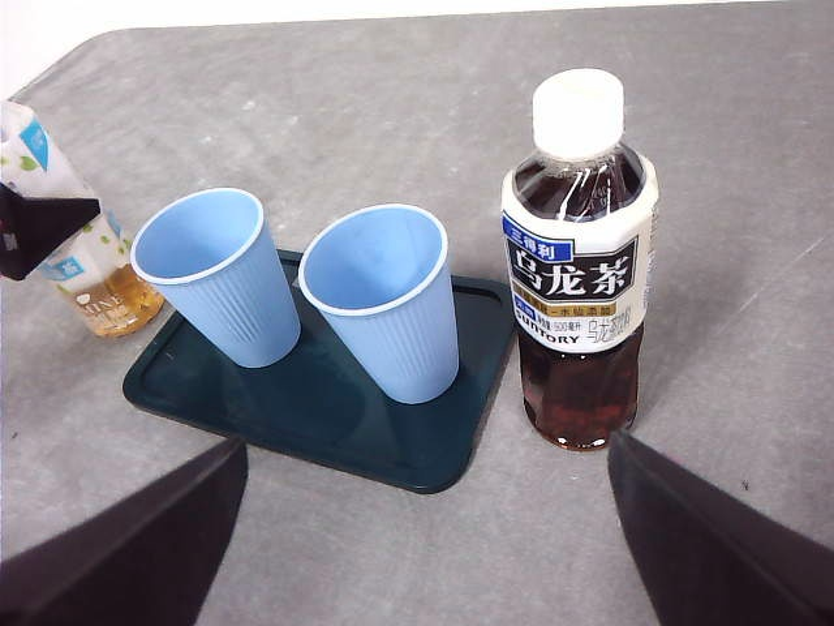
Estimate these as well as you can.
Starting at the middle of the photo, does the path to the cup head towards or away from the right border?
away from
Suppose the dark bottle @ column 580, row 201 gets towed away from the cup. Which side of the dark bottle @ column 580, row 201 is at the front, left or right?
right
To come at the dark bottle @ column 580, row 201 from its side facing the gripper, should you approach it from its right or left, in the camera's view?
left
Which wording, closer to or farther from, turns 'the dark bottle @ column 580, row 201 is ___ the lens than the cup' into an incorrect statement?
farther from
